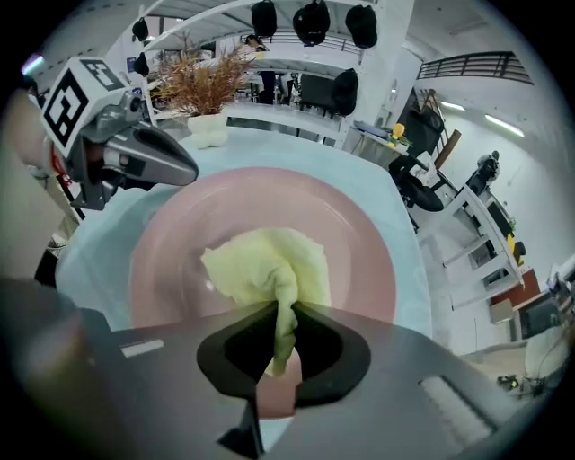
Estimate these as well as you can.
Q1. depth of the surface at <399, 209>
A1. 235 mm

Q2. Tell me if the surface at <240, 206> is farther away than the surface at <222, 290>. (Y/N)
A2. Y

Q3. In this picture, how far from the camera is the surface at <178, 171>?
A3. 116 mm

Q4. Estimate the distance between the camera and the surface at <399, 160>.
A4. 945 mm

Q5. Which object, the surface at <366, 119> or the surface at <235, 281>, has more distance to the camera?
A5. the surface at <366, 119>

Q6. how far away is the surface at <399, 209> from the surface at <178, 171>
A6. 371 mm

Q7. Now find how far the surface at <222, 290> is from the surface at <240, 206>.
A7. 104 mm

